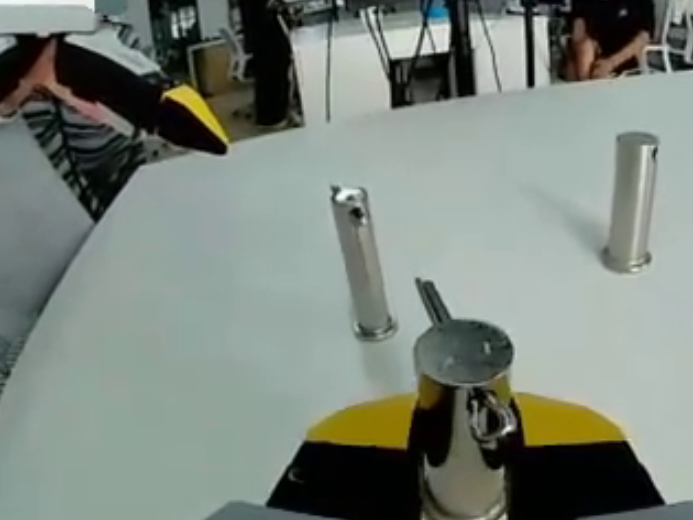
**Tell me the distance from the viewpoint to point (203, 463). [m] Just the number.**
0.150

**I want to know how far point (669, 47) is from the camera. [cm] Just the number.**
244.4

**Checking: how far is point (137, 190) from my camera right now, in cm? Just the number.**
42.9

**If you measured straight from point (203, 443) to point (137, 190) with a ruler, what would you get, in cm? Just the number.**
33.8

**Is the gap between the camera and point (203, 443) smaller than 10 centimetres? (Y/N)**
N

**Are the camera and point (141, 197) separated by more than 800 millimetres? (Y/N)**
N

